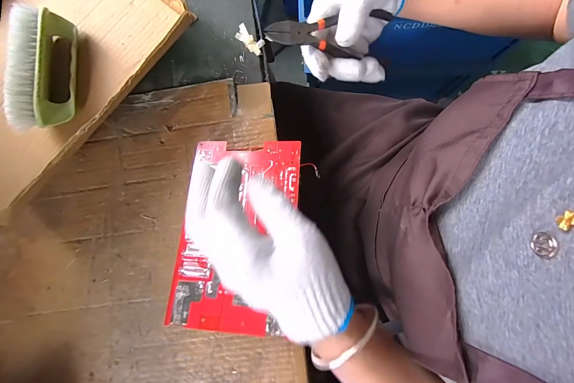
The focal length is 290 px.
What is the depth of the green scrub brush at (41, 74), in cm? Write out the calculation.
Edge pixels: (42, 7), (38, 128)
Real size across the line of sight ≈ 12.6 cm
Apparent size = √((42 - 38)² + (128 - 7)²) = 121 px
Depth = focal length · real size / apparent size = 290 · 12.6 / 121 = 30.2 cm
